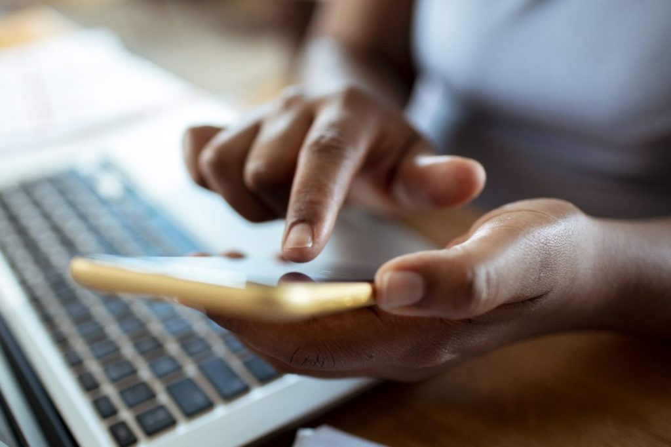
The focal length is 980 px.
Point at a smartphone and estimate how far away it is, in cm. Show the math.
Location: (230, 284)
Opposite edges: (70, 271), (373, 298)
Apparent size = sqrt((373 - 70)^2 + (298 - 271)^2) = 304 px
True size ≈ 11.3 cm
Depth = focal length * true size / apparent size = 980 * 11.3 / 304 = 36.4 cm
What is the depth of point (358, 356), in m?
0.450
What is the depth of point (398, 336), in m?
0.447
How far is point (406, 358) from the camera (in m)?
0.459
